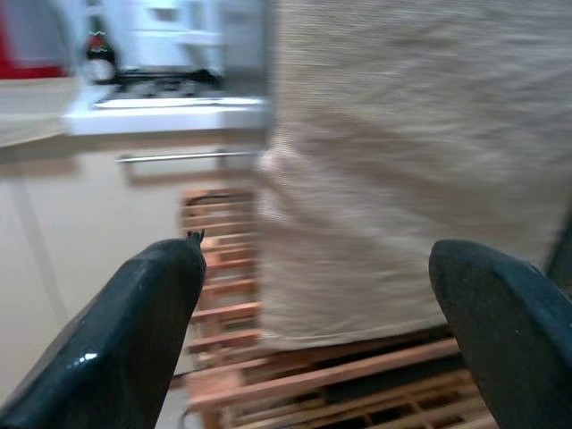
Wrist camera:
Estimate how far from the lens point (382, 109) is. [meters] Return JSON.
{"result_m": 0.291}
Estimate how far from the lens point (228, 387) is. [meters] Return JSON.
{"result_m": 0.355}
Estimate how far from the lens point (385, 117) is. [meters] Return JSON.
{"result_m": 0.294}
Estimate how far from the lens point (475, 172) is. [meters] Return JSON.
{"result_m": 0.338}
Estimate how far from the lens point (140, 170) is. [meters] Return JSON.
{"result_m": 0.752}
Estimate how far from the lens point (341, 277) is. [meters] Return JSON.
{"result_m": 0.365}
